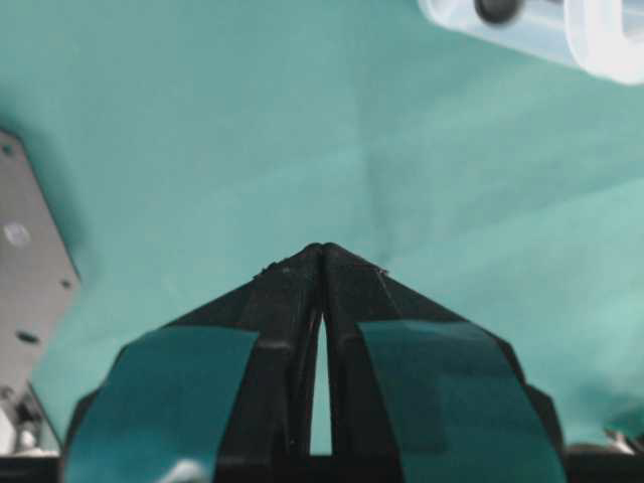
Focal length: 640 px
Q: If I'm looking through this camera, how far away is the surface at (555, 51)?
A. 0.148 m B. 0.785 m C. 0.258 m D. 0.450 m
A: C
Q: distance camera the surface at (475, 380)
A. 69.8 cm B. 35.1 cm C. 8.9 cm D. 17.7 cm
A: C
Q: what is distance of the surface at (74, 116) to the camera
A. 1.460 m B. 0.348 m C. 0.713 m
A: B
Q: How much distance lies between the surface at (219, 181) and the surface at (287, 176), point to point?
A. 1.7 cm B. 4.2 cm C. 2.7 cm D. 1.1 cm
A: B
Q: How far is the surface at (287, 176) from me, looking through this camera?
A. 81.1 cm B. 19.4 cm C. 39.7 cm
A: C
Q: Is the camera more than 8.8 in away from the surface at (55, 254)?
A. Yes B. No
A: A
